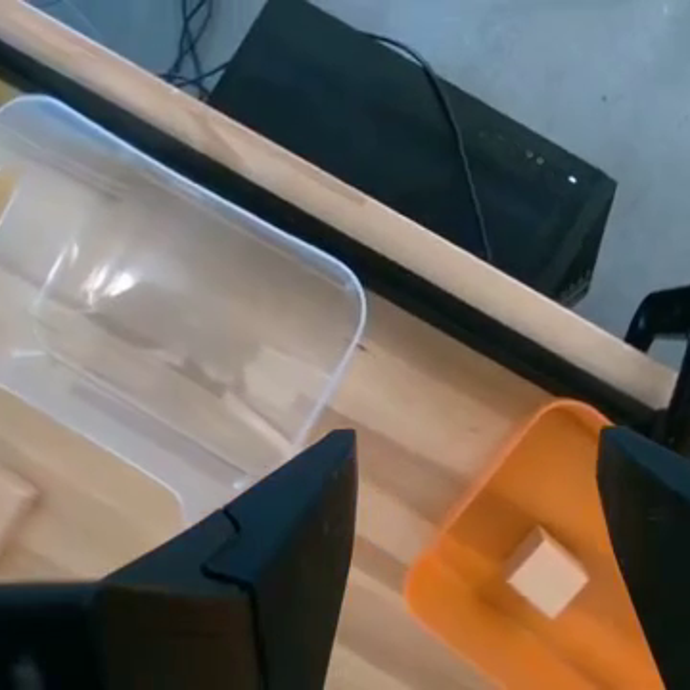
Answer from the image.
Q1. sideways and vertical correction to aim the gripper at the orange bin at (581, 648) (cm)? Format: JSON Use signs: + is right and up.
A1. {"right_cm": 7.8, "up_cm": -22.7}

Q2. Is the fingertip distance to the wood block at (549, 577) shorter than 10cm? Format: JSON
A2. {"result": false}

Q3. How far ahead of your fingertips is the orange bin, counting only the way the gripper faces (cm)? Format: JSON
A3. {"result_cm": 17.1}

